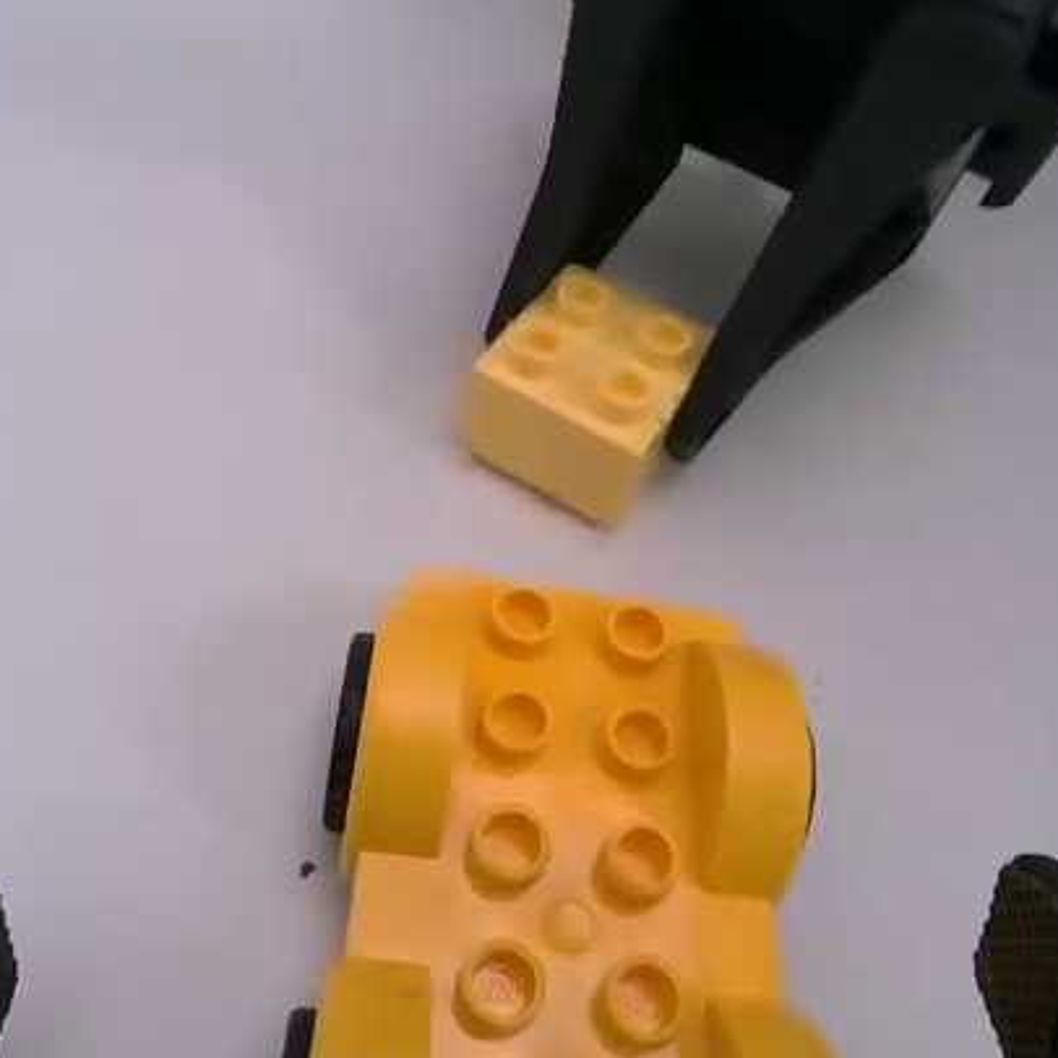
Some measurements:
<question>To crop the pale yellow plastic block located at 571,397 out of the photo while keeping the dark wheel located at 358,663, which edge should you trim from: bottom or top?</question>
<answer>Top.</answer>
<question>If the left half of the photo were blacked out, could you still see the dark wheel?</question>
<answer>No.</answer>
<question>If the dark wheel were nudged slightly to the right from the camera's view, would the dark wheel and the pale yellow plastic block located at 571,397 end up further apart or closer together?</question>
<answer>Closer together.</answer>
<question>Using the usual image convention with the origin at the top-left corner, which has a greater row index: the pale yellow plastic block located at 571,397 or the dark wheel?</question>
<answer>The dark wheel.</answer>
